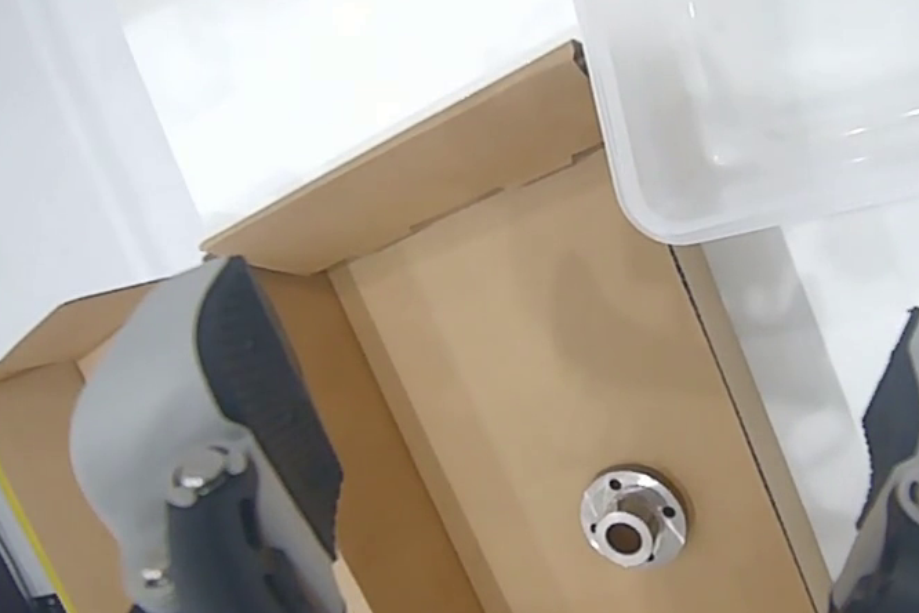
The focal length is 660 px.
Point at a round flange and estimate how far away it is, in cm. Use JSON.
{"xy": [629, 514], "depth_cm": 31.2}
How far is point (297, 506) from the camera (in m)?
0.092
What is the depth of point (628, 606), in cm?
35.0
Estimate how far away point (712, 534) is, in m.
0.322
